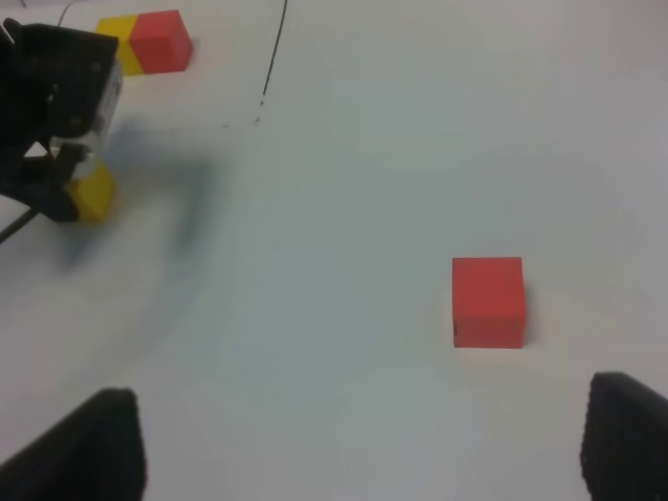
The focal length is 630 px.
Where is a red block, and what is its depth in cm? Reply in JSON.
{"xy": [487, 284], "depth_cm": 35.9}
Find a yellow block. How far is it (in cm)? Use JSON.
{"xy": [115, 26], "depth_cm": 57.2}
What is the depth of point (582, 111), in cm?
48.4
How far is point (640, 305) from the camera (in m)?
0.377
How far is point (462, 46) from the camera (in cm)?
55.3
